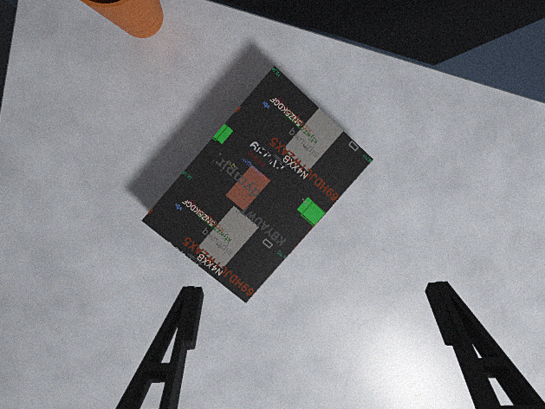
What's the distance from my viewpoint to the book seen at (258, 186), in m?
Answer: 0.393
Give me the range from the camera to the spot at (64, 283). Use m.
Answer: 0.423
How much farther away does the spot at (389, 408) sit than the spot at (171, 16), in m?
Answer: 0.095
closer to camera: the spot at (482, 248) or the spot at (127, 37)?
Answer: spot at (127, 37)
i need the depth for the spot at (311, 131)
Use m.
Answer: 0.389
